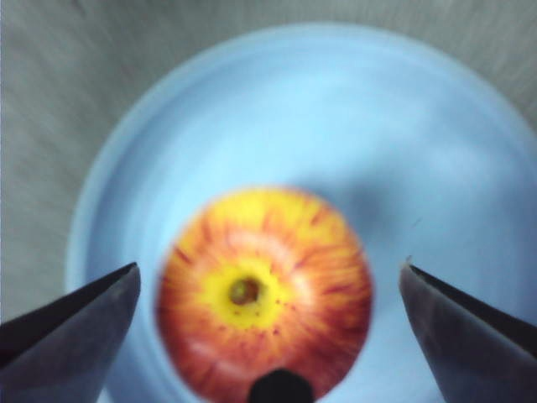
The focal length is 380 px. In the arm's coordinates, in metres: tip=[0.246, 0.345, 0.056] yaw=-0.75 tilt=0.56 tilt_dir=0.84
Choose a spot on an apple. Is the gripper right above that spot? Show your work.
Apple: at (263, 301)
Where the gripper would land: (274, 273)
Error right in the picture ~ -0.003 m
Error up in the picture ~ -0.008 m
Picture right, in the arm's axes = (cos(yaw), sin(yaw)) = (cos(-0.75), sin(-0.75)) = (0.732, -0.682)
Picture up, in the arm's axes = (-sin(yaw), cos(yaw)) = (0.682, 0.732)
Move = error right * picture right + error up * picture up = -0.003 * (0.732, -0.682) + (-0.008) * (0.682, 0.732) = (-0.008, -0.004) m
Target = tip + move = (0.246, 0.345) + (-0.008, -0.004) = (0.238, 0.341) m
Distance to move = sqrt((-0.008)**2 + (-0.004)**2) = 0.009 m
Lined up (within 0.02 m)? 0.009 < 0.02, so yes
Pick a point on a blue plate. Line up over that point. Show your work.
Blue plate: at (368, 118)
Where the gripper would land: (274, 273)
Error right in the picture ~ 0.044 m
Error up in the picture ~ 0.072 m
Picture right, in the arm's axes = (cos(yaw), sin(yaw)) = (cos(-0.75), sin(-0.75)) = (0.732, -0.682)
Picture up, in the arm's axes = (-sin(yaw), cos(yaw)) = (0.682, 0.732)
Move = error right * picture right + error up * picture up = 0.044 * (0.732, -0.682) + 0.072 * (0.682, 0.732) = (0.081, 0.023) m
Target = tip + move = (0.246, 0.345) + (0.081, 0.023) = (0.327, 0.368) m
Distance to move = sqrt(0.081**2 + 0.023**2) = 0.084 m
Lined up before the move (within 0.02 m)? 0.084 >= 0.02, so no
